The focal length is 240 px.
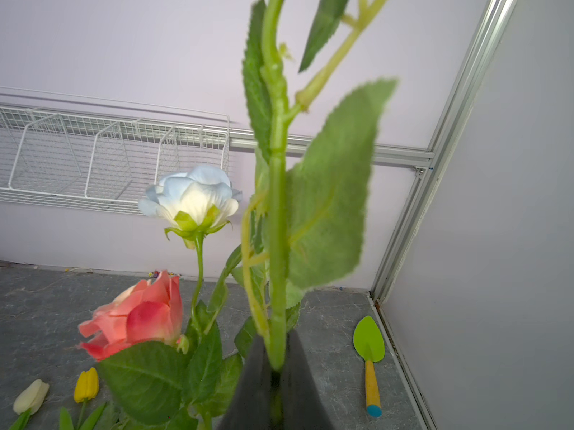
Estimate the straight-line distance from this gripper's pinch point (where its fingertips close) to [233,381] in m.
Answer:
0.134

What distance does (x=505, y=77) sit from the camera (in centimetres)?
44.9

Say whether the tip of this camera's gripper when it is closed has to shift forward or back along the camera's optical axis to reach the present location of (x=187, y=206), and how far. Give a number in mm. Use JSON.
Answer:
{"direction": "forward", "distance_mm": 97}

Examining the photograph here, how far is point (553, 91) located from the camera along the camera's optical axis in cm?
37.9

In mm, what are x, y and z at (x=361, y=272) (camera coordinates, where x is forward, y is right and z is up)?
(695, 207, -150)

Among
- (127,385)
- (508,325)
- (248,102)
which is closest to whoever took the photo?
(248,102)

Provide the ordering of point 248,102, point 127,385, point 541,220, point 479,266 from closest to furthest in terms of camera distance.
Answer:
1. point 248,102
2. point 127,385
3. point 541,220
4. point 479,266

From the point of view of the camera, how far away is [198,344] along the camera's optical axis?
0.618 feet

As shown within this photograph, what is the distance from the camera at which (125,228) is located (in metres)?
0.578

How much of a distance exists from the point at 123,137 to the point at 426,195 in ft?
2.209

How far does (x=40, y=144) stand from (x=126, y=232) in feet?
0.779

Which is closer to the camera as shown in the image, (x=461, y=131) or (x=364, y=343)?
(x=461, y=131)

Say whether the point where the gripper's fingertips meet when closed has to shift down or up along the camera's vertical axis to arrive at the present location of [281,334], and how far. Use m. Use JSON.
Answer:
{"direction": "up", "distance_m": 0.017}

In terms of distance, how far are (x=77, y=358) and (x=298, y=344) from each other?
1.989 ft

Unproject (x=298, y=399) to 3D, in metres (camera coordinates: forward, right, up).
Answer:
(0.063, 0.003, -0.044)

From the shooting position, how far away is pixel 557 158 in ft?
1.210

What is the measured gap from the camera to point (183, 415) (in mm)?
159

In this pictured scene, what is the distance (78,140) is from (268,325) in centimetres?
60.4

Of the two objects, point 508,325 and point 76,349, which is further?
point 76,349

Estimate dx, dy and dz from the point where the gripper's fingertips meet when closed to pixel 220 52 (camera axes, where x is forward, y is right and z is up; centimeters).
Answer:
(31.6, -11.2, 31.7)

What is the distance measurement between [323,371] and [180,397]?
0.450 metres

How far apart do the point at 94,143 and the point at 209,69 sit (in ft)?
0.899

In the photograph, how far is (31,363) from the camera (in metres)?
0.437

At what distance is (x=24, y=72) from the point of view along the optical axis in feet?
1.304

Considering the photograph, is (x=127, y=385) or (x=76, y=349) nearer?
(x=127, y=385)

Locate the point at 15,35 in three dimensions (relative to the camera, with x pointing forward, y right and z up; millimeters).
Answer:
(373, -462, 284)

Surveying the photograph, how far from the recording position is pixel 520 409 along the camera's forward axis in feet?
1.235
